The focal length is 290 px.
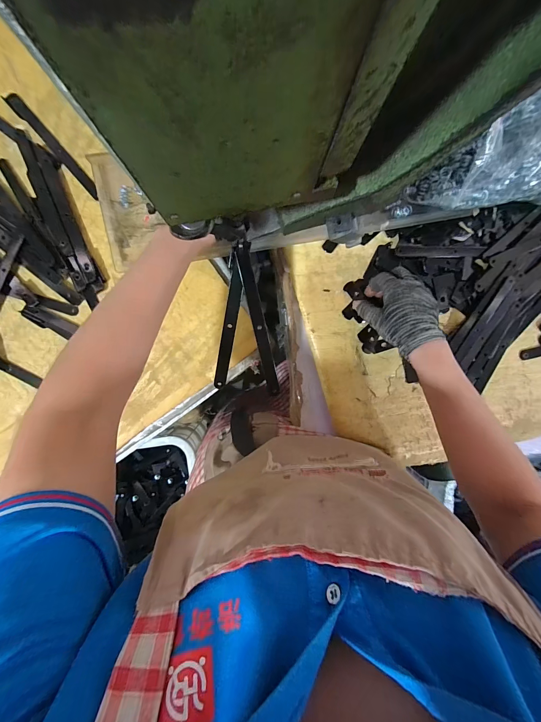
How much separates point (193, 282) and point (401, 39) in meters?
0.471

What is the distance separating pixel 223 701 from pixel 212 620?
0.097 feet

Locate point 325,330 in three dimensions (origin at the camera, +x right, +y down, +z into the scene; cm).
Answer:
(8.9, -4.9, 46.1)

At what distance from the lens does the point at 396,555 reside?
6.49 inches

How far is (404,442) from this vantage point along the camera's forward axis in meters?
0.455

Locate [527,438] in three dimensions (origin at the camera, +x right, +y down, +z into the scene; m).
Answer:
(0.449, 0.136, 0.501)

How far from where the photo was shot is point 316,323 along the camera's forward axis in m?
0.460

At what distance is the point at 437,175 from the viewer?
1.316 ft

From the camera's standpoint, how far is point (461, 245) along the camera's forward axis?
471 millimetres

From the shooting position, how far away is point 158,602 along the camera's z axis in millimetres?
165

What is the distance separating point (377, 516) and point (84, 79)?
238 millimetres

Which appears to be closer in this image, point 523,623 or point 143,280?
point 523,623

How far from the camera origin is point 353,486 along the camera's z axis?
215 mm

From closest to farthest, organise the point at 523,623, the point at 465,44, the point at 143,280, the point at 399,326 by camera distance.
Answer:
the point at 465,44, the point at 523,623, the point at 143,280, the point at 399,326

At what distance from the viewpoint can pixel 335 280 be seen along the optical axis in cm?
46.0

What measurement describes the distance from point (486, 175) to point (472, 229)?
5.56 inches

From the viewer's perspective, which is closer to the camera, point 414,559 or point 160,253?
point 414,559

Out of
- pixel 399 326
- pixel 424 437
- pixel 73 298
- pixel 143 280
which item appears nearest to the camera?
pixel 143 280

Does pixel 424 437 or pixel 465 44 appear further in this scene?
pixel 424 437

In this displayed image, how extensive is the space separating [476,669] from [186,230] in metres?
0.281

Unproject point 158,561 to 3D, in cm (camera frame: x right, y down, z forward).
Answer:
(-7.5, 13.4, 19.2)

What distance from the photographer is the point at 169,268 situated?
1.012 feet

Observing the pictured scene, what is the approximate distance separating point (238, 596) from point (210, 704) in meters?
0.040
